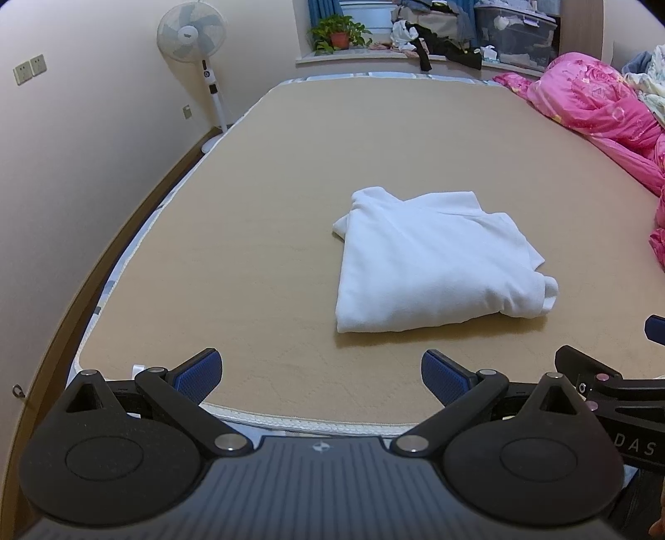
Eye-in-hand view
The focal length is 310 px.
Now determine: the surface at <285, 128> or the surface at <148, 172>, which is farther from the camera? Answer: the surface at <148, 172>
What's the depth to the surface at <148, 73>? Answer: 143.3 centimeters
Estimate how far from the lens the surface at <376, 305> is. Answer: 31.8 centimeters
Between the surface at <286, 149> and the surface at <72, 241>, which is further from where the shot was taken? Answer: the surface at <72, 241>
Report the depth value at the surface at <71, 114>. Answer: 103.2 centimeters
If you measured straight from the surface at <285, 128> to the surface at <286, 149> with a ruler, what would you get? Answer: 15.4 centimeters
